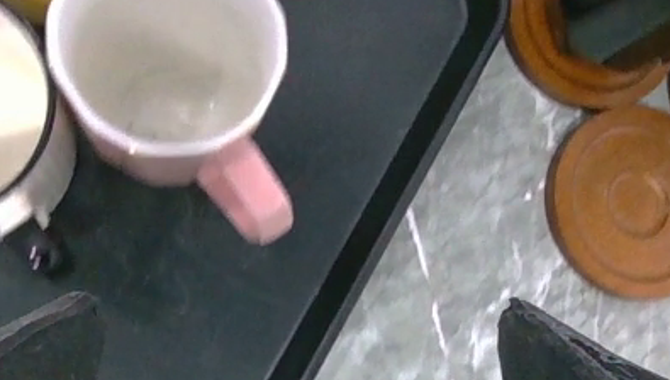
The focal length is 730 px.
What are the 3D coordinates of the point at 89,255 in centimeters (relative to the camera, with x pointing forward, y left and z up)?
(34.5, 11.7, -3.1)

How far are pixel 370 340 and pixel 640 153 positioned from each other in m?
0.187

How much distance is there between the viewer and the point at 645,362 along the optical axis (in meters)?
0.406

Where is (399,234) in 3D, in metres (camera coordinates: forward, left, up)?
(0.384, -0.034, -0.024)

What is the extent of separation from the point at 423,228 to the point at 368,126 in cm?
6.1

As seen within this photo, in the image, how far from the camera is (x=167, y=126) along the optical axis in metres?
0.357

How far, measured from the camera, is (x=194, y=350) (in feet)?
1.147

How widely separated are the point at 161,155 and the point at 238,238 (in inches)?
4.72

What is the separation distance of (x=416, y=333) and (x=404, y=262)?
37 millimetres

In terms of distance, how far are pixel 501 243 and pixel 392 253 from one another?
0.062 m

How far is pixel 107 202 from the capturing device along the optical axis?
351mm

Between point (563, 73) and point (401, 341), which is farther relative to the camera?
point (563, 73)

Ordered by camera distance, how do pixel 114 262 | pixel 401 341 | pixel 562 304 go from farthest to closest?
pixel 562 304, pixel 401 341, pixel 114 262

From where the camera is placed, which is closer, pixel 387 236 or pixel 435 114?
pixel 387 236

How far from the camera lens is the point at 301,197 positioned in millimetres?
374

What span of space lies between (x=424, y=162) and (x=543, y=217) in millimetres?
84

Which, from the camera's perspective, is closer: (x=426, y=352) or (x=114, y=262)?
(x=114, y=262)

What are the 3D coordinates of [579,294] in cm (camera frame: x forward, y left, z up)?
(40.3, -13.5, -5.8)

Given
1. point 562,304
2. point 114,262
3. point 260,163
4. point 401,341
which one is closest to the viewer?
point 260,163

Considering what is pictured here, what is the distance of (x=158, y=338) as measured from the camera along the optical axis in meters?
0.347

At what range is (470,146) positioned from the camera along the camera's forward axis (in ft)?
1.319

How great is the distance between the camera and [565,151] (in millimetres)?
402

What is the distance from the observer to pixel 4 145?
13.27 inches
